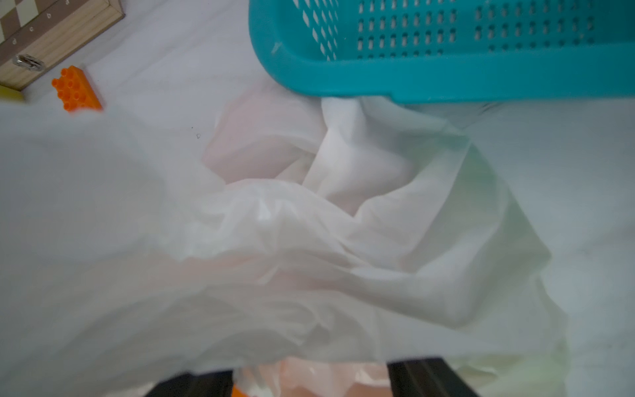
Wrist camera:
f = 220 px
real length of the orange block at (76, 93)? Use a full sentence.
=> The actual length of the orange block at (76, 93) is close to 4.9 cm.
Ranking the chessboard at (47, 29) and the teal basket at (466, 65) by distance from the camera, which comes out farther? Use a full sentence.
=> In terms of distance to the camera, between the chessboard at (47, 29) and the teal basket at (466, 65) the larger belongs to the chessboard.
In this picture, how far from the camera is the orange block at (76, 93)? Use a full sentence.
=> The orange block at (76, 93) appears at a camera distance of 24.0 cm.
